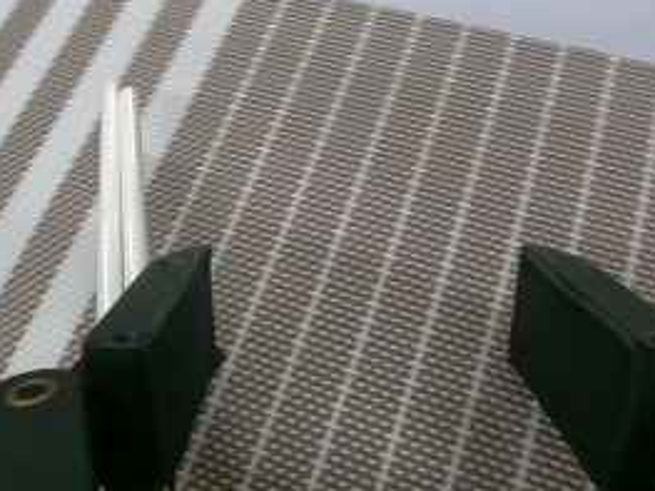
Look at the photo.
From the look of it, pixel [509, 442] is 109mm from the camera.
The camera sees pixel [499, 68] at a depth of 141mm.
The range from the camera to pixel [536, 405] is 111mm.
The z-distance from the camera to pixel [257, 173] is 135mm.
The depth of pixel [404, 26] is 148mm.
From the lens, pixel [569, 370] is about 79mm away.
